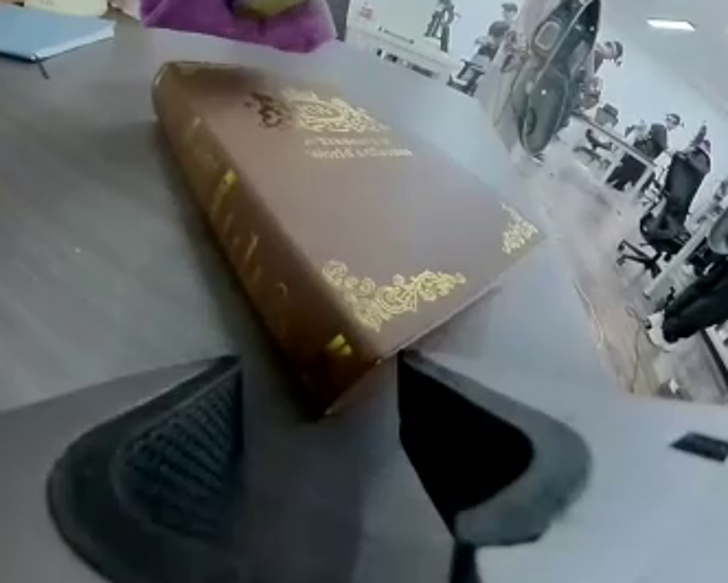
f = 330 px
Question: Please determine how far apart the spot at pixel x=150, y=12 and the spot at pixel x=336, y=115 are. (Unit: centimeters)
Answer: That's roughly 14 cm.

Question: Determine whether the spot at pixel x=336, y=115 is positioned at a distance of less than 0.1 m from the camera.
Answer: no

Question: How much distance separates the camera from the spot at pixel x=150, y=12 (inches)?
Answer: The spot at pixel x=150, y=12 sits about 5 in away.

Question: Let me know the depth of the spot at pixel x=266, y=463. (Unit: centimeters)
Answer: Looks like 10 cm.

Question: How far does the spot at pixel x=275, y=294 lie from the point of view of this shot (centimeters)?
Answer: About 11 cm from the camera.

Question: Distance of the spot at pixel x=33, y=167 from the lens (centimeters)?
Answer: 12 cm from the camera.

